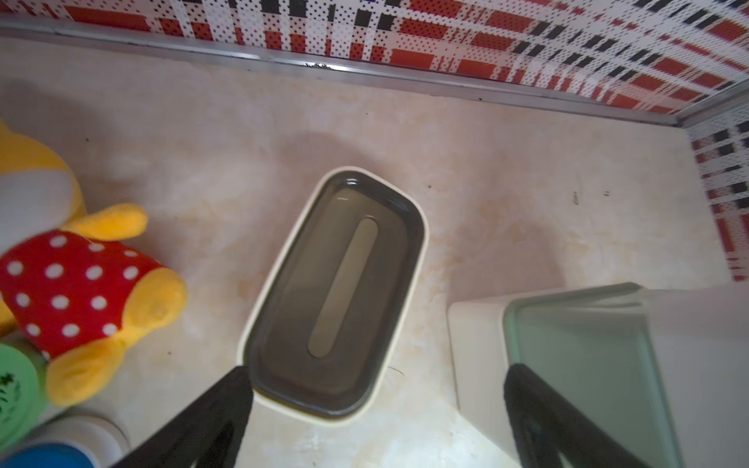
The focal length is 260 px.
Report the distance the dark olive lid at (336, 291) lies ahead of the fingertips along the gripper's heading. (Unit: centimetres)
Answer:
Roughly 11.9 cm.
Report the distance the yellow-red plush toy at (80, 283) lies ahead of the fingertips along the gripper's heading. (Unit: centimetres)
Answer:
Roughly 8.5 cm.
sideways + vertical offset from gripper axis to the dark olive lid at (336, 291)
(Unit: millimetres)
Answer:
Left 36 mm; down 58 mm.
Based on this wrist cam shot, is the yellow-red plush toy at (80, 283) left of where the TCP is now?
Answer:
Yes.
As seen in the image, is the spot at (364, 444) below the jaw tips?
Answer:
Yes.
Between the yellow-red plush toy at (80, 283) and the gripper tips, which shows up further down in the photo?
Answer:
The gripper tips.
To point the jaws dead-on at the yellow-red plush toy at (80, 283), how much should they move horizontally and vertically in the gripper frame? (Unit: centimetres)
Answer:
Left 20.5 cm; down 2.4 cm.
